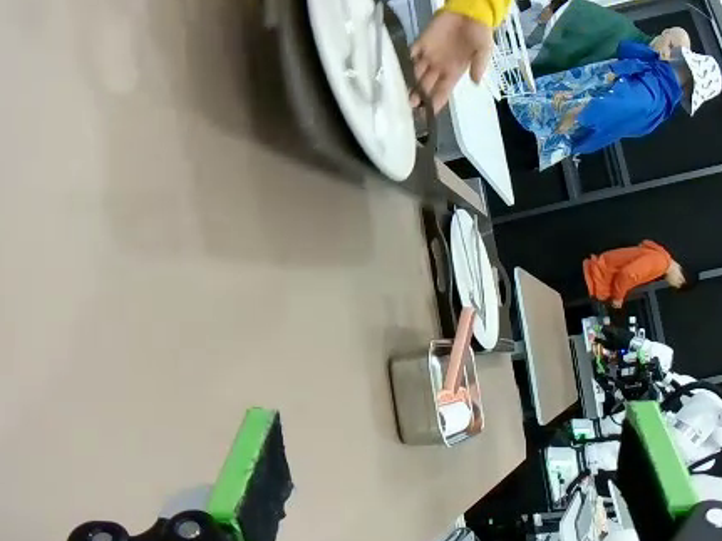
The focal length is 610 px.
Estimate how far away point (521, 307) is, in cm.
215.3
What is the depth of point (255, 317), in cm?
46.9
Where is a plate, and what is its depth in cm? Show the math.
Pixel: (468, 287)
Opposite edges: (458, 210), (492, 348)
Size in the image = sqrt((492 - 458)**2 + (348 - 210)**2) = 142 px
Real size ~ 25.4 cm
Distance from the camera = focal length * real size / size in the image = 610 * 25.4 / 142 = 109.1 cm
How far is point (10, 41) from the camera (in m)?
0.274
